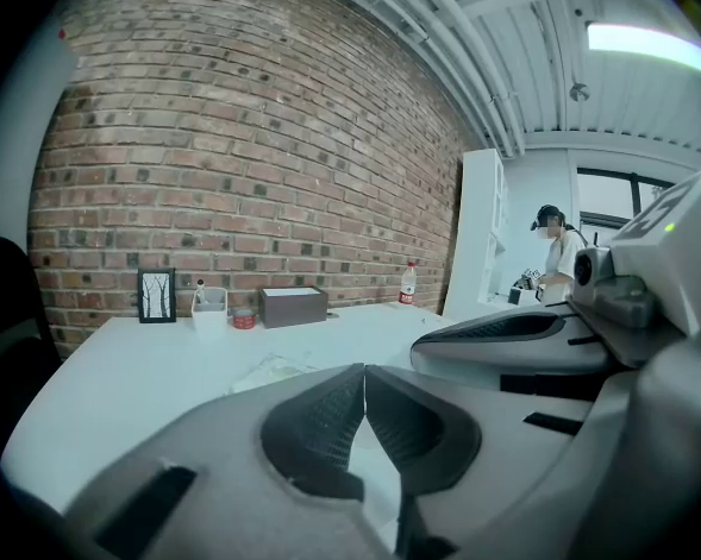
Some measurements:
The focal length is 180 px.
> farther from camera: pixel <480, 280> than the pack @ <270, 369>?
Yep.
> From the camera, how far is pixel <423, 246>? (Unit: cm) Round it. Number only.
104
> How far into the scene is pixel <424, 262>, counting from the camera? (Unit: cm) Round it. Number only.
108
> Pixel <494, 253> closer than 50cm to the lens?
Nope.
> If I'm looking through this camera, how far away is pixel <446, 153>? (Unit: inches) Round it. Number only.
41
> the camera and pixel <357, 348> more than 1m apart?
Nope.
